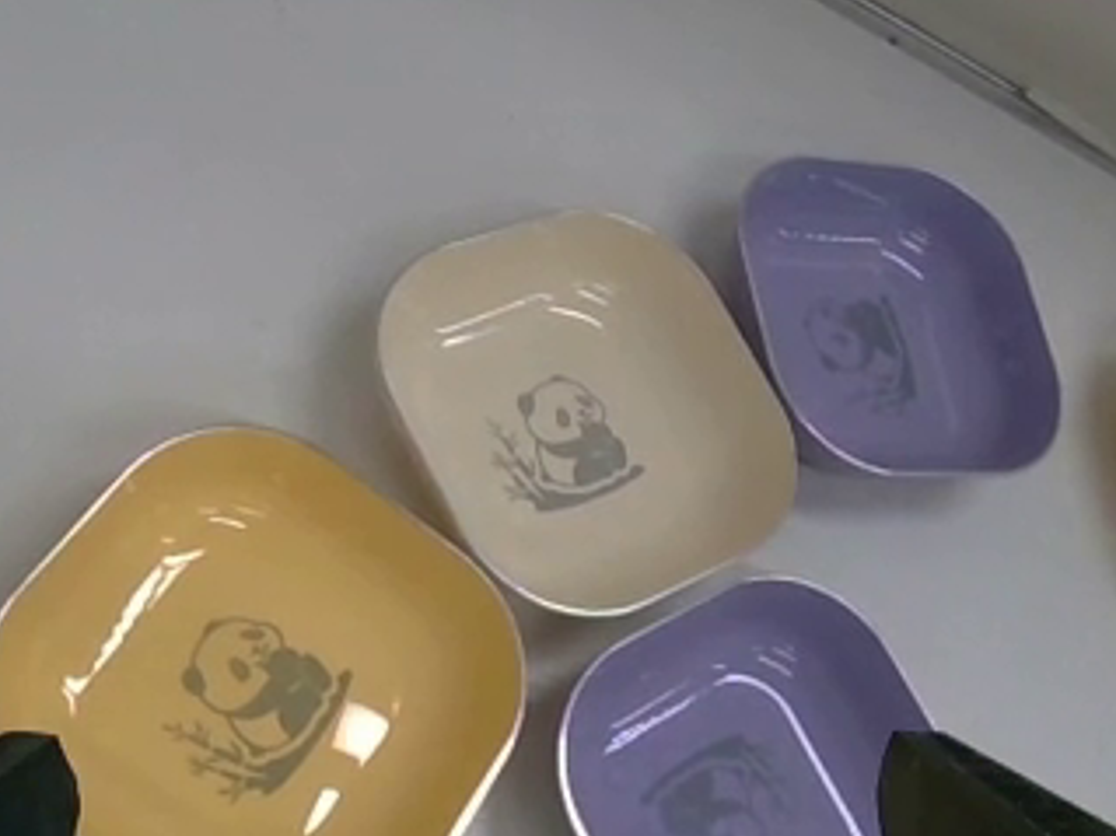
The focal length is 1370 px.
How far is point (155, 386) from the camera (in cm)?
44.8
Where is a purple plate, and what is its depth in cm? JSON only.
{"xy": [729, 732], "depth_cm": 47.8}
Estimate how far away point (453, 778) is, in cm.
41.8
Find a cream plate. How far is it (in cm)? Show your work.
Position in the image: (578, 397)
Edge pixels: (493, 235), (682, 583)
Span in the image = √((682 − 493)² + (583 − 235)²) = 396 px
Physical span ≈ 14.0 cm
Distance from the camera = focal length × physical span / span in the image = 1370 × 14.0 / 396 = 48.4 cm
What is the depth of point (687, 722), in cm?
47.1
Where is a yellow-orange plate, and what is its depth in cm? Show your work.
Position in the image: (271, 669)
Edge pixels: (56, 548), (461, 830)
Span in the image = √((461 − 56)² + (830 − 548)²) = 494 px
Physical span ≈ 14.2 cm
Distance from the camera = focal length × physical span / span in the image = 1370 × 14.2 / 494 = 39.4 cm
